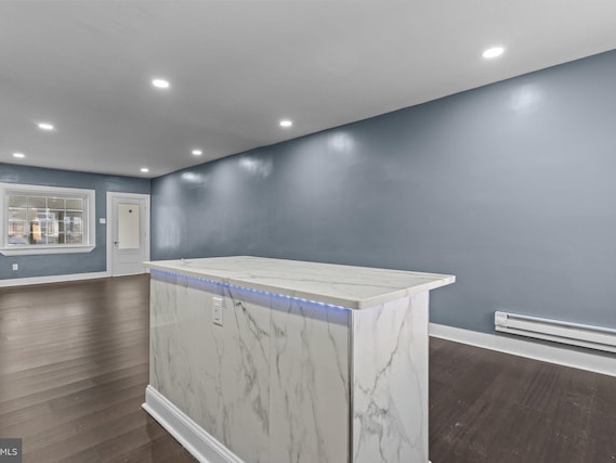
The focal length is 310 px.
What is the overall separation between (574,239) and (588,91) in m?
1.23

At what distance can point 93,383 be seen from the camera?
92.6 inches

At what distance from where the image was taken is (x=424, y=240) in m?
3.57

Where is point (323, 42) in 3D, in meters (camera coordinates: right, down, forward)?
(0.11, -1.42, 2.38)

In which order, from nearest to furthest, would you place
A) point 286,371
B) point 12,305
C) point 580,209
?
point 286,371 < point 580,209 < point 12,305

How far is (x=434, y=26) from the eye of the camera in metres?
2.24

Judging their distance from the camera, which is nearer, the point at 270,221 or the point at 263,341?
the point at 263,341

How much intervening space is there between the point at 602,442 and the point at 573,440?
15 cm

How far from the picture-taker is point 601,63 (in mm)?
2682

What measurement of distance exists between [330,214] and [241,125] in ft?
5.58

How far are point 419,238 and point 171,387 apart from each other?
9.32 ft

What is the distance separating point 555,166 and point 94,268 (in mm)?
8666

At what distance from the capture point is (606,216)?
266 cm

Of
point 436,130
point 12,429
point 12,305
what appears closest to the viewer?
point 12,429

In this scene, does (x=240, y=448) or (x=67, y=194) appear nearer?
(x=240, y=448)

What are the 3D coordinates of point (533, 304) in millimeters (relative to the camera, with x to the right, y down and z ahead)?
(2046, 663, 2974)

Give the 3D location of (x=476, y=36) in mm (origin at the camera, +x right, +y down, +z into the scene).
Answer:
(1221, -1416, 2350)

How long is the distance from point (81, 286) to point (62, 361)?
13.9 ft

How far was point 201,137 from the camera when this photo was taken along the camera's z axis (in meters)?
4.71

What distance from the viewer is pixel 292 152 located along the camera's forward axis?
4892mm

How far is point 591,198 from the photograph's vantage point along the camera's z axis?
107 inches

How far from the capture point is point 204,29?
2165 mm

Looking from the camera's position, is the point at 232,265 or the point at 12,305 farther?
the point at 12,305
